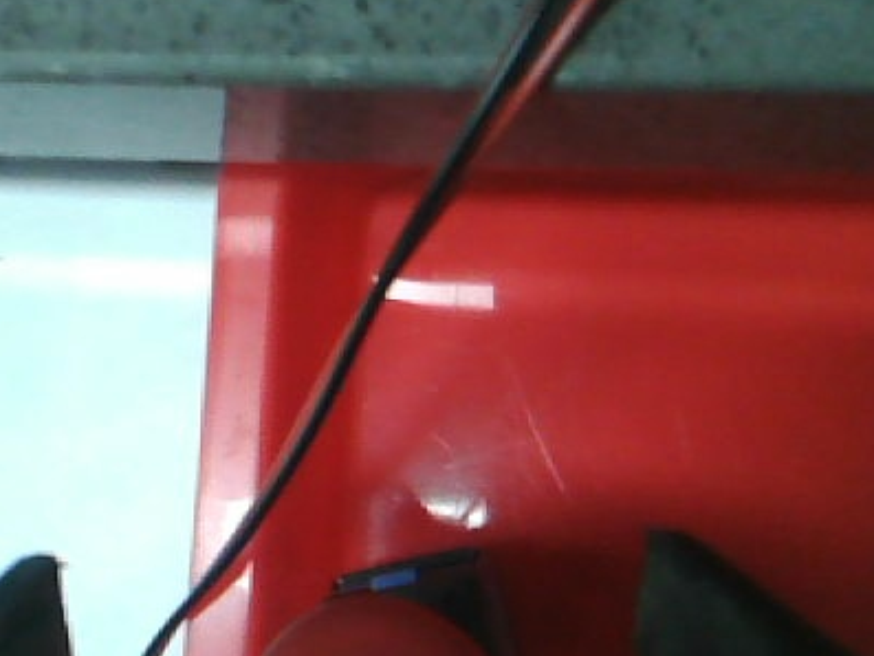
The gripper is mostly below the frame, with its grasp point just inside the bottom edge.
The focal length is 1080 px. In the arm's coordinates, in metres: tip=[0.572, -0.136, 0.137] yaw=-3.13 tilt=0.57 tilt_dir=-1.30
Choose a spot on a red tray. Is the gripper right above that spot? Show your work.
Red tray: pixel (802, 377)
Where the gripper would land: (407, 608)
Gap right in the image ≈ 0.069 m
Gap up in the image ≈ 0.038 m
Image right, in the arm's axes = (cos(yaw), sin(yaw)) = (cos(-3.13), sin(-3.13)) = (-1.000, -0.012)
Image up, in the arm's axes = (-sin(yaw), cos(yaw)) = (0.012, -1.000)
Move = gap right × image right + gap up × image up = 0.069 × (-1.000, -0.012) + 0.038 × (0.012, -1.000) = (-0.069, -0.039) m
Goal = tip + move = (0.572, -0.136) + (-0.069, -0.039) = (0.503, -0.175) m
Length of the move = √((-0.069)² + (-0.039)²) = 0.079 m
Lined up (within 0.02 m)? 0.079 ≥ 0.02, so no
